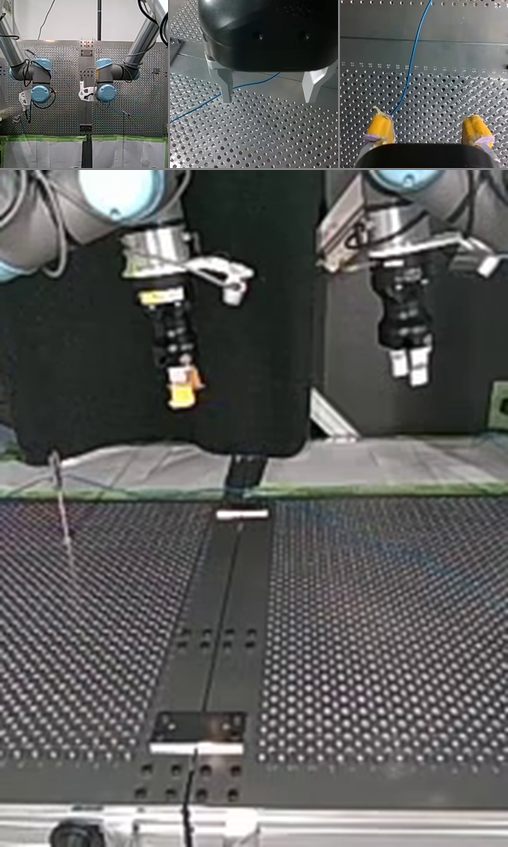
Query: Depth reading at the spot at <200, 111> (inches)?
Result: 19.4
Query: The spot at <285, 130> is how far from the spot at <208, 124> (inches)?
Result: 6.8
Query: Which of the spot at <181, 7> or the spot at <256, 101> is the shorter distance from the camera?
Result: spot at <256, 101>
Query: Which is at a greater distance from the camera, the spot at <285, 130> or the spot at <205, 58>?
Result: spot at <205, 58>
